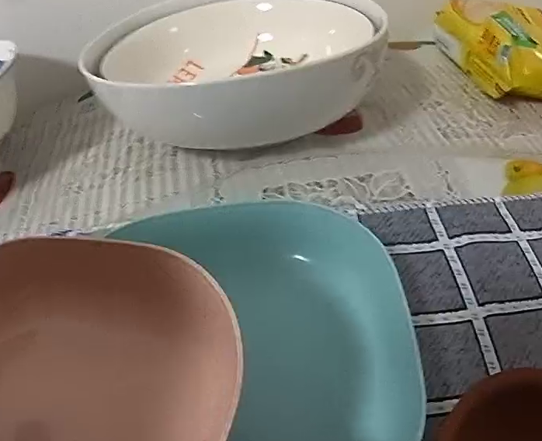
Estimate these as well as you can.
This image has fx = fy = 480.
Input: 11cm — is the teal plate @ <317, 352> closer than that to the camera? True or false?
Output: false
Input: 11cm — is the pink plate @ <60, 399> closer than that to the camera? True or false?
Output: false
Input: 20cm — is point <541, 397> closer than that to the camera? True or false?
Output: true
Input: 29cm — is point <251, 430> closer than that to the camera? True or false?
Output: true
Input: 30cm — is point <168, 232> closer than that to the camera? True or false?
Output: true
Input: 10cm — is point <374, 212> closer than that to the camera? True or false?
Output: false
